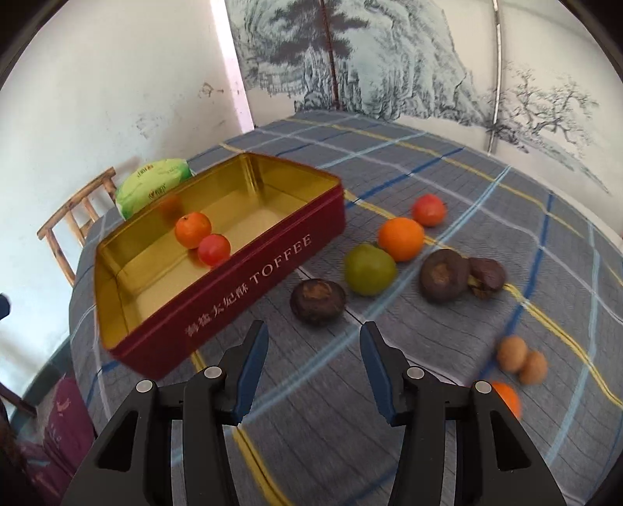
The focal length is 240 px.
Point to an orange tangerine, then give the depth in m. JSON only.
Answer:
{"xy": [192, 230], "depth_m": 0.216}

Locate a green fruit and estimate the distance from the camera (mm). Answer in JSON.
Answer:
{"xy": [369, 269], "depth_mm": 156}

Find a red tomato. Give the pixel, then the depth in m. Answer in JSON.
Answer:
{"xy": [213, 249], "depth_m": 0.194}

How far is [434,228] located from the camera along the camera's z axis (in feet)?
0.716

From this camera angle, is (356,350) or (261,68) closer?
(356,350)

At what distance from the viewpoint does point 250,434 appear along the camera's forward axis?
11.3cm

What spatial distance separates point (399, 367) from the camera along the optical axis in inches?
3.10

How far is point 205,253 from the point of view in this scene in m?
0.194

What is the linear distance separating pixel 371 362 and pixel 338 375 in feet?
0.179

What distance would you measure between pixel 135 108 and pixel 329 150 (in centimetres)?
89.1

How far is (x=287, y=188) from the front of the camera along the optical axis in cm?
28.1

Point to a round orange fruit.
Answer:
(506,396)

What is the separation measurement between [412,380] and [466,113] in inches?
26.38

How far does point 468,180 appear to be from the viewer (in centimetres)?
28.4

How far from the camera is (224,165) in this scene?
278 mm

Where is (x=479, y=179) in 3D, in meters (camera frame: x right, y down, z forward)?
(0.254, -0.128, 0.283)

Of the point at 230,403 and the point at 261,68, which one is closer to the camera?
the point at 230,403

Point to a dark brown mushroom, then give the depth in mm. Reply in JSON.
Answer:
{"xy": [317, 301], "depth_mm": 151}

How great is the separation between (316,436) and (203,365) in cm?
9.2

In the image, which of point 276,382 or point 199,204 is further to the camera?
point 199,204

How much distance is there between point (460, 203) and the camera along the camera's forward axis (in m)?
0.245

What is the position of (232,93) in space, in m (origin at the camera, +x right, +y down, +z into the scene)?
(-0.382, -0.813, 0.885)
